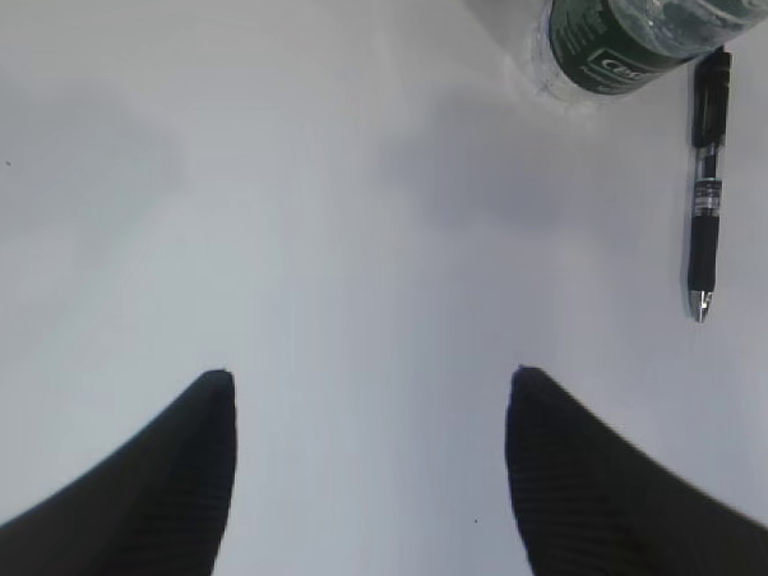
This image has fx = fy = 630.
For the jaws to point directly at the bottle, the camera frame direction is up.
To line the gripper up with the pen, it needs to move 17.7 cm right.
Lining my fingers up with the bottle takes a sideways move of 9.7 cm right.
